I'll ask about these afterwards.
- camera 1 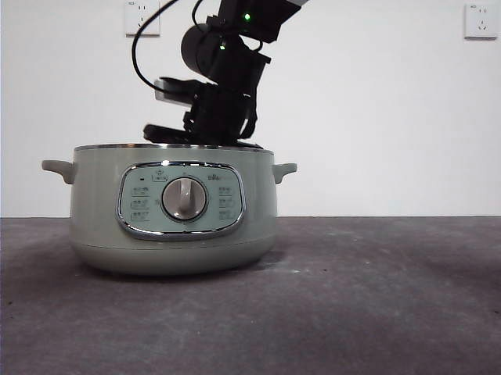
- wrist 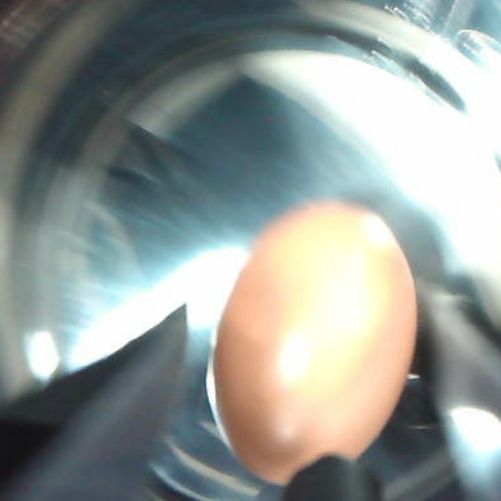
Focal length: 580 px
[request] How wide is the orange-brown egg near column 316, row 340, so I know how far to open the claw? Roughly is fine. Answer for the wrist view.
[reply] 5 cm.
